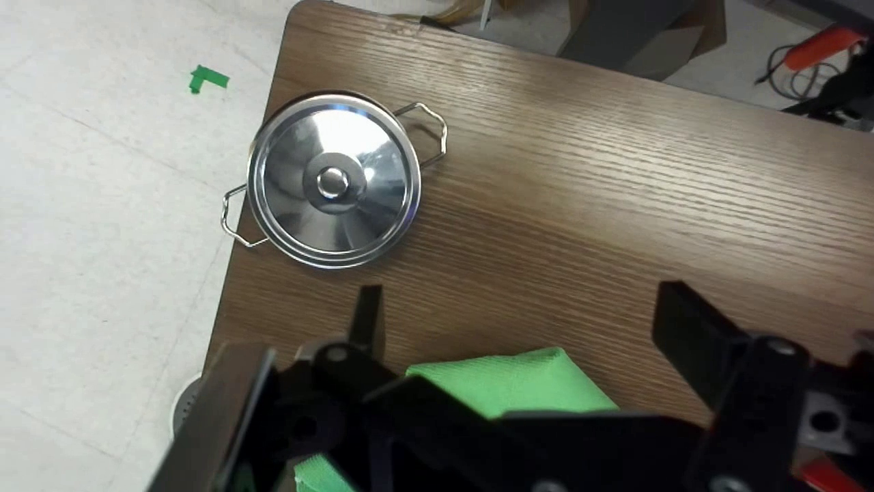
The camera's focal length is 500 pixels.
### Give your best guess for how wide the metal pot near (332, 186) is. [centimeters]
The metal pot near (332, 186) measures 10.7 cm across.

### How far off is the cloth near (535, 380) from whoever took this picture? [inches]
The estimated depth of the cloth near (535, 380) from the camera is 12.2 in.

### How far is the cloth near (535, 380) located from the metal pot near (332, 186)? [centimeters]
Taking depth into account, the cloth near (535, 380) and the metal pot near (332, 186) are 17.3 cm apart.

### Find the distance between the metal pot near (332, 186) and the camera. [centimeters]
The metal pot near (332, 186) has a depth from the camera of 30.7 cm.

